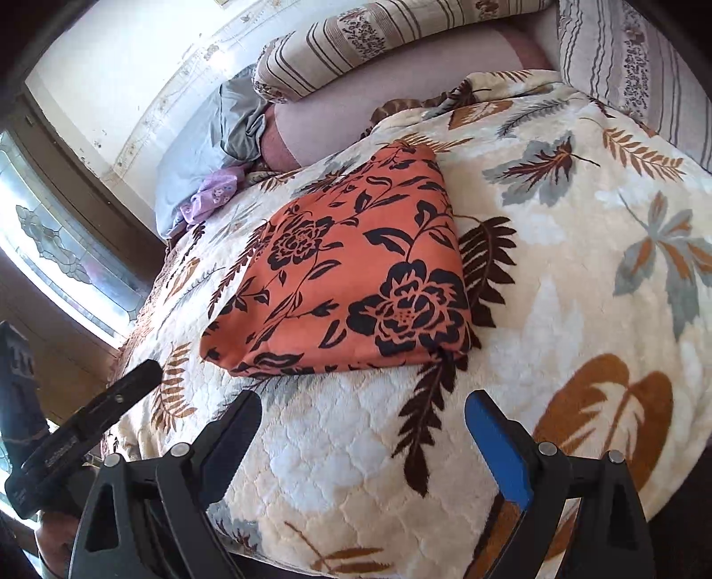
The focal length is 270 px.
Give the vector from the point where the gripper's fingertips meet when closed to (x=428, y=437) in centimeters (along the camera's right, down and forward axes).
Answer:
(4.0, 3.9, 2.2)

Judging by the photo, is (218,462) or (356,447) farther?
(356,447)

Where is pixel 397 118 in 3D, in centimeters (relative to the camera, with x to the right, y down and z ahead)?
(7.8, -41.7, 47.5)

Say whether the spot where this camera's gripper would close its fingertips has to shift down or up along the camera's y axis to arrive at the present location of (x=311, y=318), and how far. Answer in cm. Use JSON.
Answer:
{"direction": "up", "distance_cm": 3.3}

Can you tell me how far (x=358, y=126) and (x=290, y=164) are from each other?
0.204 metres

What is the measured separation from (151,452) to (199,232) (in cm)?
64.1

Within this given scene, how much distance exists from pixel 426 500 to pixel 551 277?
0.175 m

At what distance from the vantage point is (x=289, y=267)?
0.259 meters

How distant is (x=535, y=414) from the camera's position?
126 millimetres

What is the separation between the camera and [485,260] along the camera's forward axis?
20.7 centimetres

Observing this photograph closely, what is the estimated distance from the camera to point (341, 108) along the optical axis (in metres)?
0.504

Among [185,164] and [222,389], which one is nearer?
[222,389]

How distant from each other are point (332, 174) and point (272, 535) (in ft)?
1.768

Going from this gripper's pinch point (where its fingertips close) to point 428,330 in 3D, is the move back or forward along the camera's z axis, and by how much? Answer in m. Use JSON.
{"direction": "forward", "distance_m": 0.027}

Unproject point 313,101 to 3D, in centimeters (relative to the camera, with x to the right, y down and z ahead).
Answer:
(-11.2, -50.6, 50.4)

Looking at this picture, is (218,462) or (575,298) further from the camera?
(575,298)

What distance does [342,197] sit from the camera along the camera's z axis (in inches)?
11.20

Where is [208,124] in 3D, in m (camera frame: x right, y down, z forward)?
(-0.474, -0.590, 0.604)

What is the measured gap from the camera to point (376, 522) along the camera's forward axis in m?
0.134

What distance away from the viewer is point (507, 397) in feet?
0.464

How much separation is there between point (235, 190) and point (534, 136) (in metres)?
0.697

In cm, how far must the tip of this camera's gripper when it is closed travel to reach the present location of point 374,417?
5.7

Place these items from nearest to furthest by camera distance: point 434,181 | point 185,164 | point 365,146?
point 434,181 < point 365,146 < point 185,164

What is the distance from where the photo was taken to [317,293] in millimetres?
218

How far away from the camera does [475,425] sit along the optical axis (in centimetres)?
9.7

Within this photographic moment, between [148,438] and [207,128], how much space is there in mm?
838

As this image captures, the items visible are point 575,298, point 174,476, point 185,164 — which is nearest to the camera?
point 174,476
